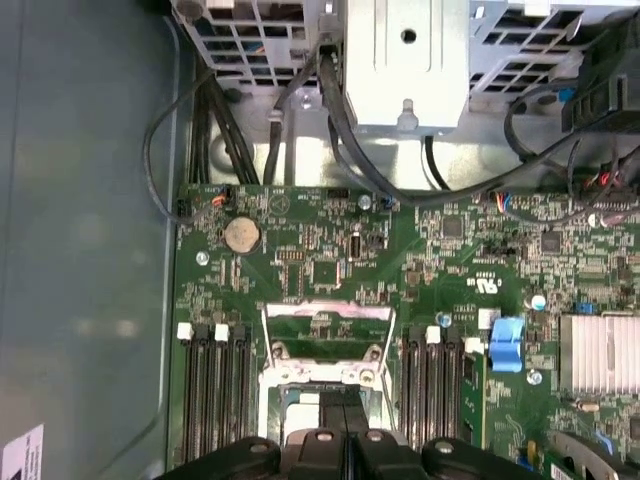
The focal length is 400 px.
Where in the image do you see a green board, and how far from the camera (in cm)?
(320, 230), 23.4 cm

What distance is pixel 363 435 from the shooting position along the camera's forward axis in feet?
0.354

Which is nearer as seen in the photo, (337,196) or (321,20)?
(321,20)

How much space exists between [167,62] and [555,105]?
0.238 metres

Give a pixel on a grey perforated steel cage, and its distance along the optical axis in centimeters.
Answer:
(282,58), 21.0 centimeters

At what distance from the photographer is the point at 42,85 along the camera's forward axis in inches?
4.95

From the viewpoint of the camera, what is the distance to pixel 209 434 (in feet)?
0.740

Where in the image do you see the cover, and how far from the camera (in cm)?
(325,311), 23.0 cm

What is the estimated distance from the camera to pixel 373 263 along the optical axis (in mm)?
232

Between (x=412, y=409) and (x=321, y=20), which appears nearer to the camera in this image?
(x=321, y=20)

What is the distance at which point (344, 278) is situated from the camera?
23.2 centimetres

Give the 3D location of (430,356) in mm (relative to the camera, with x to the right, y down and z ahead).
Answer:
(64, 64, 224)

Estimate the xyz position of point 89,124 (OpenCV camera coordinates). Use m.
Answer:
(-0.088, -0.046, 0.151)

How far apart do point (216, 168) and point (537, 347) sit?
222 millimetres

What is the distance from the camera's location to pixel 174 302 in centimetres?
23.2

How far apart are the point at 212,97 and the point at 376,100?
0.128m

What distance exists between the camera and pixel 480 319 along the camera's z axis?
229 millimetres

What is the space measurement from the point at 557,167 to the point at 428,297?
107 millimetres

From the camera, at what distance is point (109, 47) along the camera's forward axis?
0.163 m

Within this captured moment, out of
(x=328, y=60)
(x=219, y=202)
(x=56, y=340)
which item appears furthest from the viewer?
(x=219, y=202)
